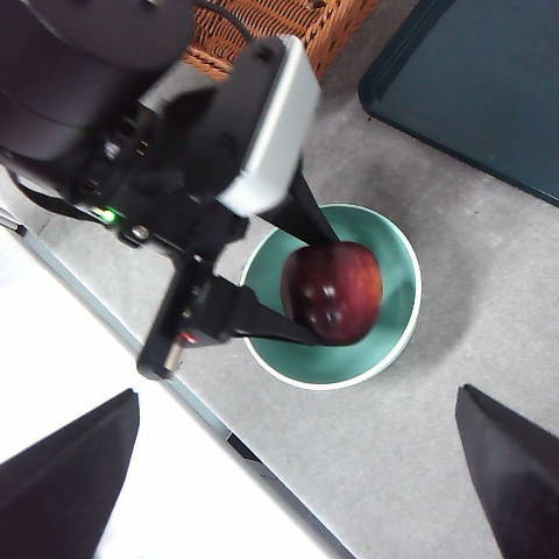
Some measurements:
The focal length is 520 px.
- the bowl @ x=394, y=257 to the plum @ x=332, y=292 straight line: 3 in
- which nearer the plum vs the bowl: the plum
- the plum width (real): 2 in
